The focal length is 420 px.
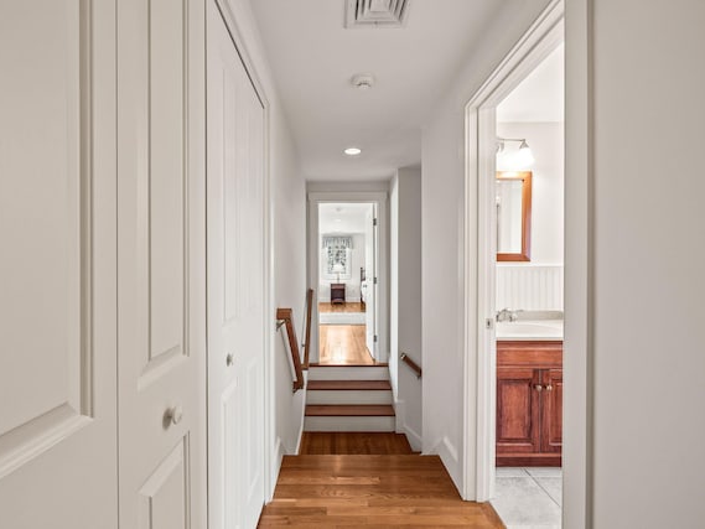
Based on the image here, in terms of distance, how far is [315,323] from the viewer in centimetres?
516

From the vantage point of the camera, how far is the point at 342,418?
4.35m

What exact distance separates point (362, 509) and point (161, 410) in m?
1.53

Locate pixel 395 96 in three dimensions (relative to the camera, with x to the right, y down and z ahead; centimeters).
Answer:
(26, -102, 257)

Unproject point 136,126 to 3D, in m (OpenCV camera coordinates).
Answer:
(-0.38, -0.24, 0.73)

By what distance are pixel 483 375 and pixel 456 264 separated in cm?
59

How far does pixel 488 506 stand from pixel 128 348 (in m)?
2.02

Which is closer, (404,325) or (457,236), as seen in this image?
(457,236)

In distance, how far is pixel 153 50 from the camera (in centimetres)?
82

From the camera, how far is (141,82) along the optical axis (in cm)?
76

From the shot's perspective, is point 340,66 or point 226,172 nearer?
point 226,172

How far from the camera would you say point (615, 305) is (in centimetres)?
105

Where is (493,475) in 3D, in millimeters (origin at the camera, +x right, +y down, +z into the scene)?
(711, 1064, 2150)

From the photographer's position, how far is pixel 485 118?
2116mm

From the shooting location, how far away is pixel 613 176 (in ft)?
3.43

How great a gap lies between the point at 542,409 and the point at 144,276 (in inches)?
103

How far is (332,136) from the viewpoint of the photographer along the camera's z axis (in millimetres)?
3405

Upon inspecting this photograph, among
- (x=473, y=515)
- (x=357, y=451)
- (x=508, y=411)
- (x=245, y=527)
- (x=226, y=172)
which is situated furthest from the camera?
(x=357, y=451)

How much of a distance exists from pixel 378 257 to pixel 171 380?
14.5 feet

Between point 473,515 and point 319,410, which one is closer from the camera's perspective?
point 473,515

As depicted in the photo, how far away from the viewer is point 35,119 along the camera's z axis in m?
0.48

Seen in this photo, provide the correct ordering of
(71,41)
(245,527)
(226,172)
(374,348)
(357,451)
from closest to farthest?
1. (71,41)
2. (226,172)
3. (245,527)
4. (357,451)
5. (374,348)

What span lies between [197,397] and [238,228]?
0.67 meters
